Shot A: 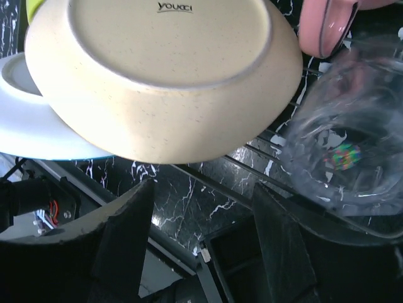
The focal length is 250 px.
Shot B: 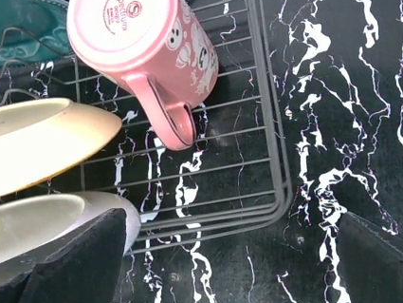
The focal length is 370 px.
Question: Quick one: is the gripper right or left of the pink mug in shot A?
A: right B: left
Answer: B

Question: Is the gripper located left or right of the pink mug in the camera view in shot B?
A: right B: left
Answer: A

